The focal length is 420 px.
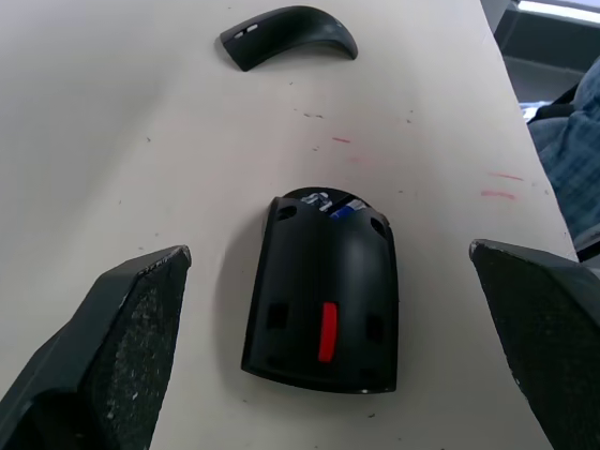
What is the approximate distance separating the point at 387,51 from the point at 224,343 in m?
0.284

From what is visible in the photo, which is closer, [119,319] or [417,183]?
[119,319]

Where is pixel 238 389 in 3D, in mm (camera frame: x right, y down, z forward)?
(-22, 59, 151)

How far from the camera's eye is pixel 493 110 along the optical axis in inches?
12.18

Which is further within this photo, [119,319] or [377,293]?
[377,293]

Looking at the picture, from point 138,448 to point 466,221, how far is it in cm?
19.9

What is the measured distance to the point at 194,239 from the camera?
0.193 m

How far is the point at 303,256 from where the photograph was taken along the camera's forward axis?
0.163 m

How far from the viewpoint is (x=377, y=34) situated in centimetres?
36.7

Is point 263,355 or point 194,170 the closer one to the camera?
point 263,355

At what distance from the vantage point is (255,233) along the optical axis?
201 mm

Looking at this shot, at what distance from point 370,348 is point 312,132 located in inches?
5.91

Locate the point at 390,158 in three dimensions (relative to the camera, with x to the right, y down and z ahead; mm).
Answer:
(55, -40, 253)

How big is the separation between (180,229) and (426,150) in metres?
0.159

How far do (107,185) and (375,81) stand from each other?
204mm

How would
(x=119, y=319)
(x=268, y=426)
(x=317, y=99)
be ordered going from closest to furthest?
(x=119, y=319) < (x=268, y=426) < (x=317, y=99)

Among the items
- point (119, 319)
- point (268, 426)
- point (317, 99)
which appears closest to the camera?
point (119, 319)

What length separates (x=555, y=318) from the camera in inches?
2.84

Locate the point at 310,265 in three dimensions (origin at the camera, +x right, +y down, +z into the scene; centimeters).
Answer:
(0.4, 1.5, 16.0)

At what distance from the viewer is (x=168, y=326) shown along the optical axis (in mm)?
87

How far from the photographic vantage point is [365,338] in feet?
0.498

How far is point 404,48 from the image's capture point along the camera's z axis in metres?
0.356

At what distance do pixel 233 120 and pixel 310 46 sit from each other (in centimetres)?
12.3
